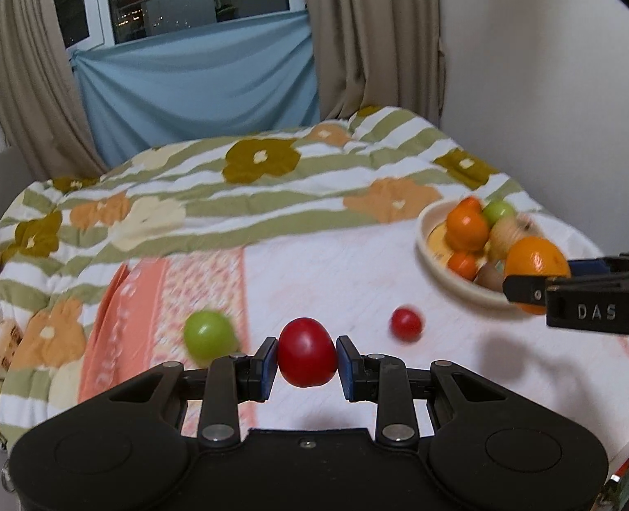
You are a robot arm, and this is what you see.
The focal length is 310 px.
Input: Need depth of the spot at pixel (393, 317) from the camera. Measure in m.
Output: around 0.280m
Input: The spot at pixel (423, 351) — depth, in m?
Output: around 0.271m
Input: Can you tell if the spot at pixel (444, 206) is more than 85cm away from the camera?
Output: no
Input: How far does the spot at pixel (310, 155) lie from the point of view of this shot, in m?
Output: around 0.909m
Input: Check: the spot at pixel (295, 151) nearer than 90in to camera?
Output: yes
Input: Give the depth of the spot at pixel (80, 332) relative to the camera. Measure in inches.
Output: around 21.1in
